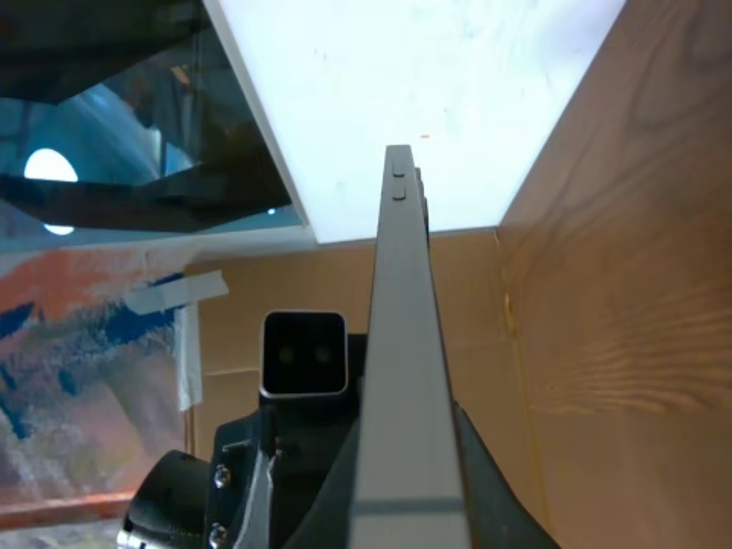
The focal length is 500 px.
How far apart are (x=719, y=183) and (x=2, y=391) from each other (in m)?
1.078

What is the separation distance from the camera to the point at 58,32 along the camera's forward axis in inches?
19.16

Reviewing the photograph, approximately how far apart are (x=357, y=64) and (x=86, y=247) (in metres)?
0.720

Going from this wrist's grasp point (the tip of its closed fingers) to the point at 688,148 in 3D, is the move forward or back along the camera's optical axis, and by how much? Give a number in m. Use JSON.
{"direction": "forward", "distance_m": 0.262}

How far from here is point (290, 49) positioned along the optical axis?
46.3cm

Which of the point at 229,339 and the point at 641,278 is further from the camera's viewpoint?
the point at 229,339

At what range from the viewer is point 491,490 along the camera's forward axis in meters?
0.068

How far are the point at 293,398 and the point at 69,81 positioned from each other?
51.3cm

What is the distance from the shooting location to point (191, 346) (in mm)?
904

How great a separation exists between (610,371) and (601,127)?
0.259m

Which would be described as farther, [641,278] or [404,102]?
[404,102]

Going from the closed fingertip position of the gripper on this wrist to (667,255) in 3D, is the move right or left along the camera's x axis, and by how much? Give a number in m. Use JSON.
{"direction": "right", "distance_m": 0.248}

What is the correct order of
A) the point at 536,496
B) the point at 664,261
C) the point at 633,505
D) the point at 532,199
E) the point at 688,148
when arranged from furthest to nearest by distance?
the point at 536,496 → the point at 532,199 → the point at 633,505 → the point at 664,261 → the point at 688,148

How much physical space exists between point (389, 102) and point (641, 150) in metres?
0.262

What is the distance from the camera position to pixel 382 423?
71mm

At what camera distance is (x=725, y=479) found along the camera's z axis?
353mm

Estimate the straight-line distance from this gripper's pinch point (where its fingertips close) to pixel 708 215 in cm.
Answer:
35.5

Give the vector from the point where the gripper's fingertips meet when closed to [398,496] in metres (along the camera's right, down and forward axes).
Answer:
(-0.001, -0.007, -0.034)

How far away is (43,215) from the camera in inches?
34.19

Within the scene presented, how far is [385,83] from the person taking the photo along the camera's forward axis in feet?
1.683

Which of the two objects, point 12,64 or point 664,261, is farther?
point 12,64

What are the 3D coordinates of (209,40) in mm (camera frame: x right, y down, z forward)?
(-154, -233, 498)

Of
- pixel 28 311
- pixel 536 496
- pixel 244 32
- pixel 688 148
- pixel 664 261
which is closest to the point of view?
pixel 688 148

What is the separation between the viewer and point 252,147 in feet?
2.254

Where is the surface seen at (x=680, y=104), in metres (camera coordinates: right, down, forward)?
(0.239, -0.129, 0.359)

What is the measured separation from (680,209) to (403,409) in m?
0.393

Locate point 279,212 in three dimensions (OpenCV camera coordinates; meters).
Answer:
(-0.162, -0.118, 0.959)
